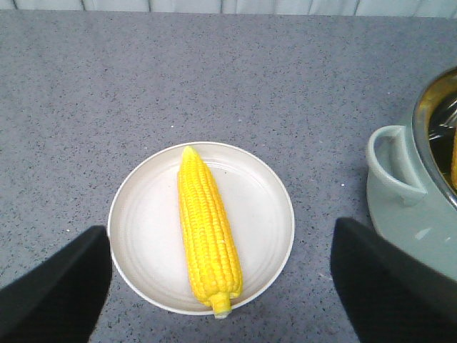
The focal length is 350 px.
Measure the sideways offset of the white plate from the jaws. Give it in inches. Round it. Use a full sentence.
Measured left/right from the fingertips, the white plate sits 3 in left.
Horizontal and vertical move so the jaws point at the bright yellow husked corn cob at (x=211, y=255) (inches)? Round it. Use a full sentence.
The alignment correction needed for the bright yellow husked corn cob at (x=211, y=255) in the gripper frame is 0 in left and 5 in down.
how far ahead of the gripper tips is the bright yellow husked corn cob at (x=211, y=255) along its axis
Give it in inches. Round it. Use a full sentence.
The forward offset of the bright yellow husked corn cob at (x=211, y=255) from the gripper's fingertips along the gripper's pointing direction is 7 in.
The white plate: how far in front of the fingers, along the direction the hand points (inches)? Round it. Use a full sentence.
In the pointing direction, the distance still to close between the jaws and the white plate is 10 in.
